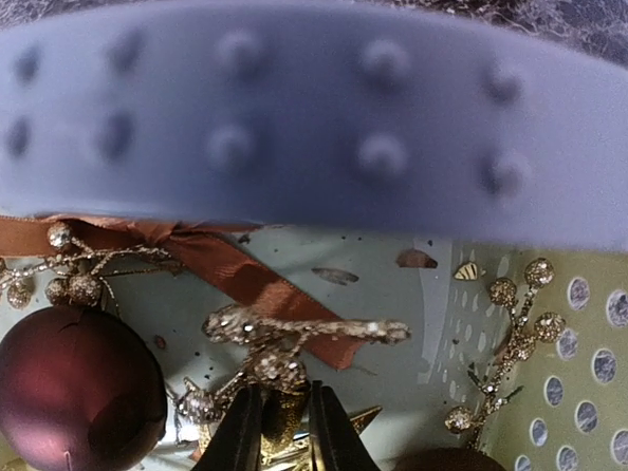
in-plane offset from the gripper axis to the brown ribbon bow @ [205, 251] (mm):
left by 21, up by 38
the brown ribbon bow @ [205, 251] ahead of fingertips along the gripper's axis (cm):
2
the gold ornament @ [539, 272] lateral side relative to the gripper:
right
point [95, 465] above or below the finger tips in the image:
below
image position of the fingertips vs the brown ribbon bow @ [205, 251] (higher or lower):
lower
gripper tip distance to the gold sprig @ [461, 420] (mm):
56
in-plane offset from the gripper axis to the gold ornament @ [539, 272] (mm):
right by 72, up by 37
